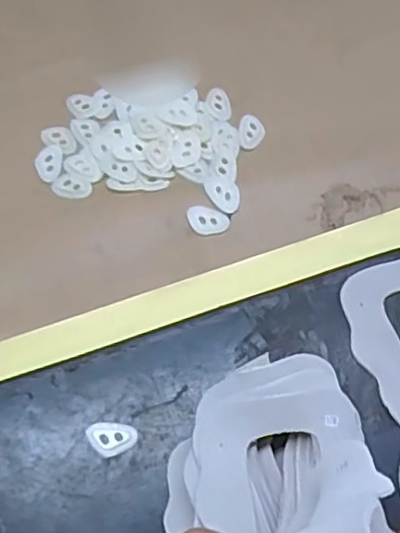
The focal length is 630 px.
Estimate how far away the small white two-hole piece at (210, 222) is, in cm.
38.9
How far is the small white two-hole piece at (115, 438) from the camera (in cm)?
32.4
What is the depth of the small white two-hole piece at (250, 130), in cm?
41.6
